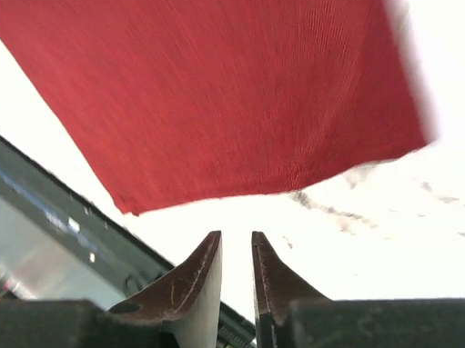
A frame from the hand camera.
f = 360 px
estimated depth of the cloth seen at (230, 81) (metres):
0.179
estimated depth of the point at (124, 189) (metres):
0.296
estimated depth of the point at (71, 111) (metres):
0.276
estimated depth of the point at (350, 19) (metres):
0.133
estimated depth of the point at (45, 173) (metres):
0.371
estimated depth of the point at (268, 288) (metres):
0.084
